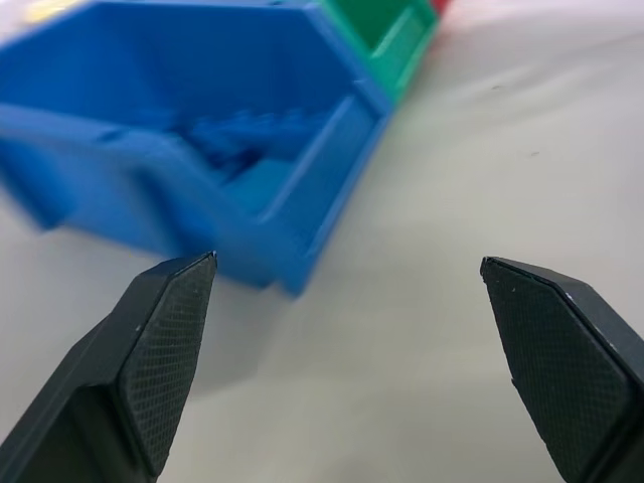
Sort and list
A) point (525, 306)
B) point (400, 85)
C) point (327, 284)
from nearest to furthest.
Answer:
point (525, 306)
point (327, 284)
point (400, 85)

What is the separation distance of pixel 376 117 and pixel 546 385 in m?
0.16

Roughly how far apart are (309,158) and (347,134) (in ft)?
0.10

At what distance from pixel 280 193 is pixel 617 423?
12.1 centimetres

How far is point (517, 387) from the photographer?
0.280 ft

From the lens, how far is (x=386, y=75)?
223 millimetres

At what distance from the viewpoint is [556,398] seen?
0.233 feet

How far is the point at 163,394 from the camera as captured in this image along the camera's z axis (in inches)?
2.68

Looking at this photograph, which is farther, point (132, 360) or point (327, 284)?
point (327, 284)

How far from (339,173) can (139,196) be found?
8.4cm

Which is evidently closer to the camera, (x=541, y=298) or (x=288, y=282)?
(x=541, y=298)

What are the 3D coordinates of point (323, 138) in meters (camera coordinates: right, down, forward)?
(0.001, -0.046, 0.176)

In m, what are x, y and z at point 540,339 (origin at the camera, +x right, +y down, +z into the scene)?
(0.043, 0.019, 0.076)

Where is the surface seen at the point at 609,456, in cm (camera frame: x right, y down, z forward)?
(4.5, 3.3, 6.0)

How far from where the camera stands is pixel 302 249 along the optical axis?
154 mm

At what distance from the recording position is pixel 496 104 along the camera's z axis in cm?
25.9

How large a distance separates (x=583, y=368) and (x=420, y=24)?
274 mm

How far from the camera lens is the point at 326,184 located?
0.566 ft

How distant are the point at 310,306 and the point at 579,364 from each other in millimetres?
117

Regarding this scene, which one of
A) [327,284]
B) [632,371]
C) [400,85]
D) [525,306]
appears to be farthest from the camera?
[400,85]

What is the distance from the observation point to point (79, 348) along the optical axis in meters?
0.06

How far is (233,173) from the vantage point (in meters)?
0.23

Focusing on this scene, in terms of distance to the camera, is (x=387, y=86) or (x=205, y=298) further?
(x=387, y=86)
